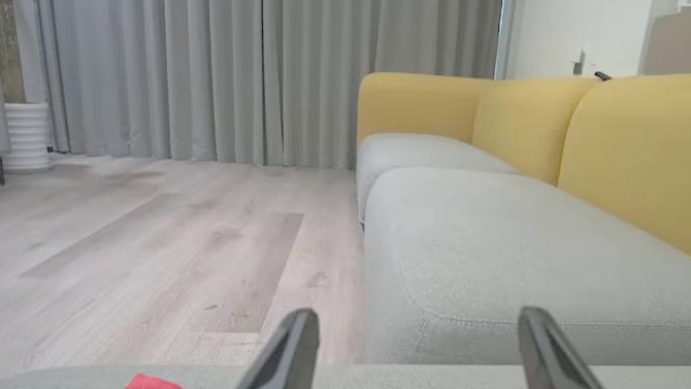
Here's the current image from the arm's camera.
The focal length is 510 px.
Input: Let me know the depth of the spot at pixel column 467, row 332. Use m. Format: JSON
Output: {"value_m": 0.56}
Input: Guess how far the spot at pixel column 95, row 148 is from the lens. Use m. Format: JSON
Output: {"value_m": 3.62}
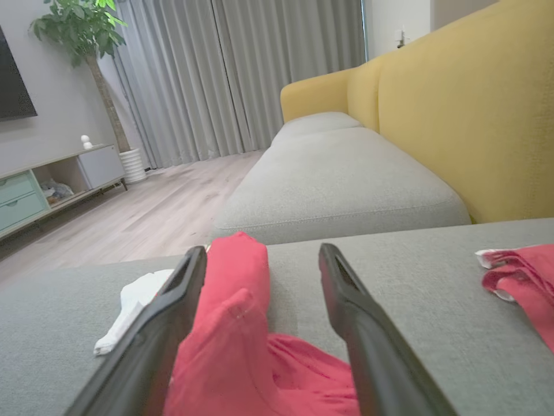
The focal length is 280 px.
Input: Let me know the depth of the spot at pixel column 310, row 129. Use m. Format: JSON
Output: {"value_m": 1.75}
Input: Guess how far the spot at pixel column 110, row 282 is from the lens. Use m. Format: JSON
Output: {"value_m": 0.40}
